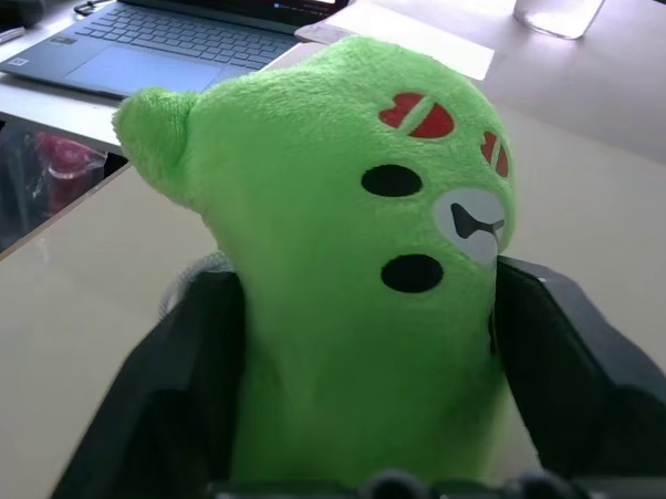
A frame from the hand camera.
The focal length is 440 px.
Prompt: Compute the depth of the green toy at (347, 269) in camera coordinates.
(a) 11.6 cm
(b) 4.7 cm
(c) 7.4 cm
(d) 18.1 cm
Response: (c)

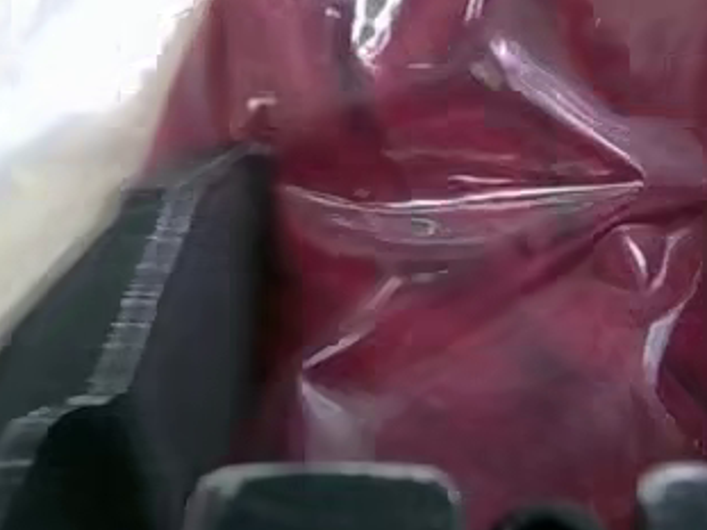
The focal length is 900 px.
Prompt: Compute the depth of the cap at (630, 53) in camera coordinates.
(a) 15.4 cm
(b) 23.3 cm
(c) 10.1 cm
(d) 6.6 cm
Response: (c)

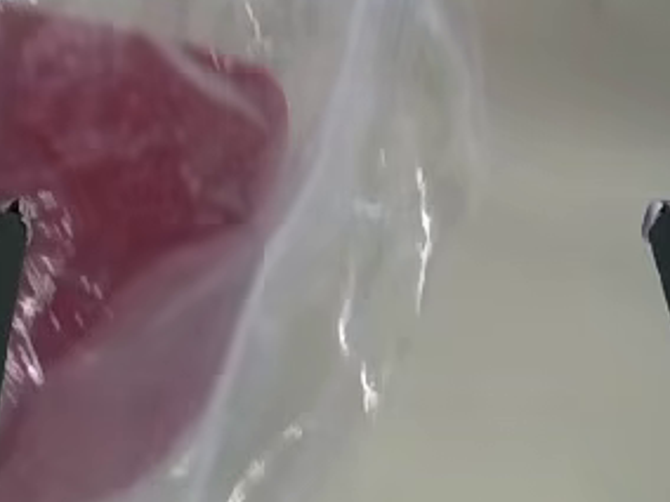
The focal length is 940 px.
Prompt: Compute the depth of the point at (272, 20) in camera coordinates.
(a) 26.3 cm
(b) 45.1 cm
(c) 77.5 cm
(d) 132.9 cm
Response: (a)

